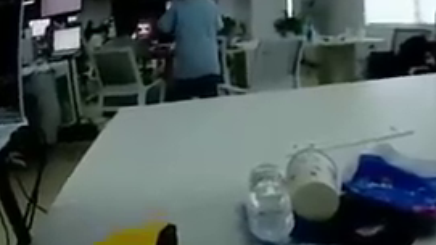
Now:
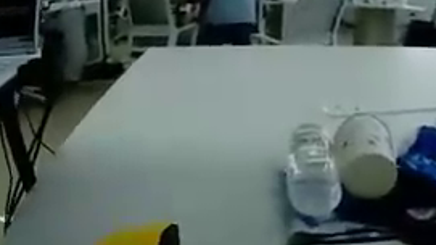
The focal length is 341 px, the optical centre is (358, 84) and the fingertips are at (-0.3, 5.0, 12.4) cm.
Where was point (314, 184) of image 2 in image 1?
[271, 214]
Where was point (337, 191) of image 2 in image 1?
[290, 218]
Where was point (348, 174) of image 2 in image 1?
[297, 203]
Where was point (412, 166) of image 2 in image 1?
[355, 191]
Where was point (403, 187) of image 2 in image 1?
[347, 209]
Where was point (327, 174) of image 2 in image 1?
[282, 205]
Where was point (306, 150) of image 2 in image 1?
[263, 186]
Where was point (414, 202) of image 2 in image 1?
[361, 221]
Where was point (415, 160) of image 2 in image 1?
[359, 185]
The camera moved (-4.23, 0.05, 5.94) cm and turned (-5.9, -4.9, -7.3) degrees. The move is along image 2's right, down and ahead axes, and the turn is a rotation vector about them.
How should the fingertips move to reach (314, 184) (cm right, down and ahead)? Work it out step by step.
In image 1: (271, 214)
Lens distortion: too large to triangulate
Estimated depth ~ 32.6 cm
Right of the camera ~ -4.4 cm
Down from the camera ~ 9.9 cm
Offset = (right, down, depth) - fingertips = (-4.4, 9.9, 32.6) - (-0.3, 5.0, 12.4) = (-4.1, 4.9, 20.2) cm
Would closing now pinch that exact spot? no
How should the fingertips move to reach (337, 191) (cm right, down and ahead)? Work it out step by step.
In image 1: (290, 218)
Lens distortion: too large to triangulate
Estimated depth ~ 32.3 cm
Right of the camera ~ -2.1 cm
Down from the camera ~ 10.4 cm
Offset = (right, down, depth) - fingertips = (-2.1, 10.4, 32.3) - (-0.3, 5.0, 12.4) = (-1.8, 5.4, 19.9) cm
Would closing now pinch that exact spot? no
